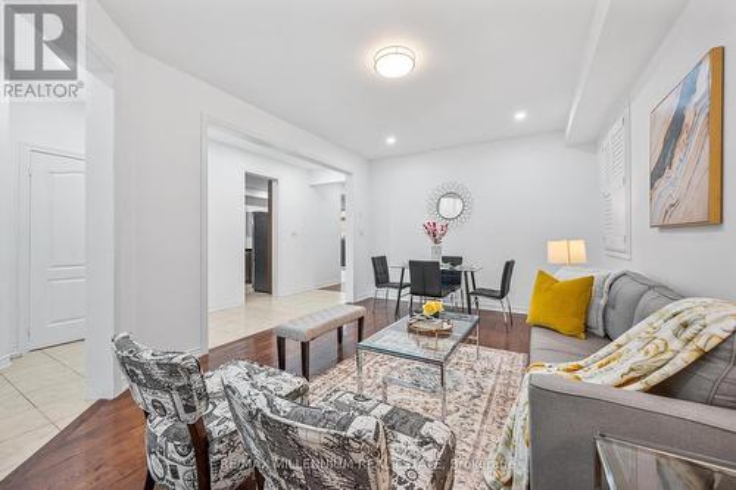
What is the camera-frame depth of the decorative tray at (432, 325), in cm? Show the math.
Edge pixels: (407, 323), (452, 330)
Real span across the view ≈ 34.0 cm
Span in pixels = √((452 − 407)² + (330 − 323)²) = 46 px
Focal length ≈ 300 px
Distance = focal length × real span ÷ span in pixels = 300 × 34.0 ÷ 46 = 221.7 cm
